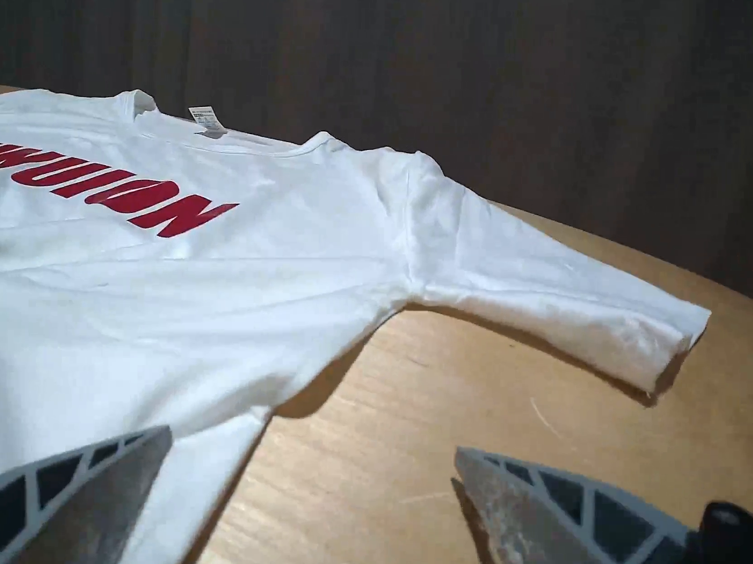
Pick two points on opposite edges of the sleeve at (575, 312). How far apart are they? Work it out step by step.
Physical size ≈ 15.8 cm
Endpoints: (406, 219), (669, 364)
Apparent size = √((669 − 406)² + (364 − 219)²) = 300 px
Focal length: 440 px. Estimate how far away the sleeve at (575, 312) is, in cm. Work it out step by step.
Depth = focal length × physical size / apparent size = 440 × 15.8 / 300 = 23.2 cm
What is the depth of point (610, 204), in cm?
81.7
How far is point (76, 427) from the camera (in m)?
0.116
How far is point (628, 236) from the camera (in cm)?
82.6
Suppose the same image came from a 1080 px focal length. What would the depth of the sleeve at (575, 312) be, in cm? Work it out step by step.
Depth = focal length × physical size / apparent size = 1080 × 15.8 / 300 = 56.9 cm
